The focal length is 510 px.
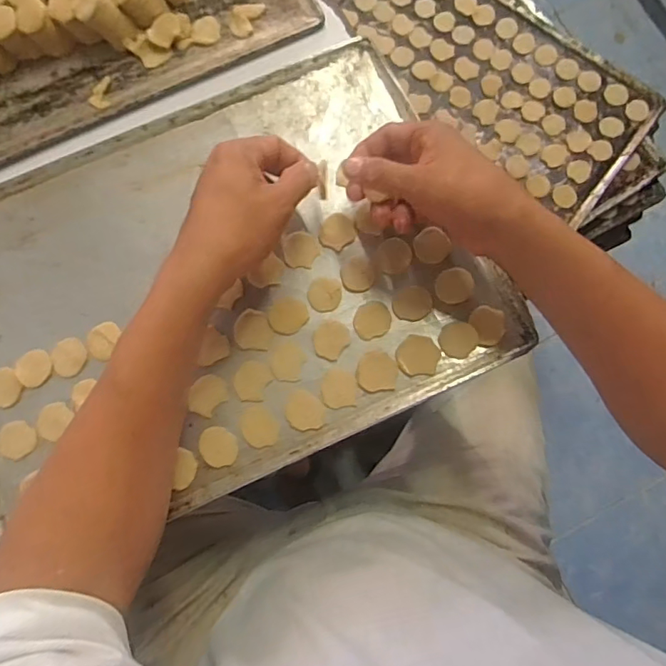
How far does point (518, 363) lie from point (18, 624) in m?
0.57

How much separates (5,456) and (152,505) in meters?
0.16

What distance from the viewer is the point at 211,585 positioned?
511mm

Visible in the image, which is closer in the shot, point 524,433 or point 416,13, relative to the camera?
point 524,433

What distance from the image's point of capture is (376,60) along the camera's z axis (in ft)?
1.55

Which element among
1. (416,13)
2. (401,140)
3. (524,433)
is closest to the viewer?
(401,140)

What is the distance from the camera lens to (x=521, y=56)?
68.6cm

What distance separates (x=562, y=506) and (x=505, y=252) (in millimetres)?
1083

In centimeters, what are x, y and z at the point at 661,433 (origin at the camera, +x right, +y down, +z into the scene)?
(23.9, 7.3, 36.8)

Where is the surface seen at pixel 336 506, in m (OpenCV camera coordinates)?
(0.004, 0.192, 0.560)

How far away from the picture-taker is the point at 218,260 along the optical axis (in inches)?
13.45

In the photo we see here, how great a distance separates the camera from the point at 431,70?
0.68 meters

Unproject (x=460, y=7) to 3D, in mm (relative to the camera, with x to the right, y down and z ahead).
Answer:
(177, -452, 702)

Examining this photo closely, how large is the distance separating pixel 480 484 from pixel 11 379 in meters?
0.48

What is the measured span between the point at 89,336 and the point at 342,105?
30.7 centimetres

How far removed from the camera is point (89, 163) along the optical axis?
17.86 inches

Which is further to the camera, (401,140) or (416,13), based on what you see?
(416,13)

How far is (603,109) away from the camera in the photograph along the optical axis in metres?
0.68

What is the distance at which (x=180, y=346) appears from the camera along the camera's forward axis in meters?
0.34

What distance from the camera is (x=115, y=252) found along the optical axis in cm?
44.4

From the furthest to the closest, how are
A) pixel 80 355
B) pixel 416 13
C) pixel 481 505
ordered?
pixel 416 13 → pixel 481 505 → pixel 80 355

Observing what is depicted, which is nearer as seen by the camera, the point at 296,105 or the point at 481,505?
the point at 296,105

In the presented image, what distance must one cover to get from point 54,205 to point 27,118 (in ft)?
0.33
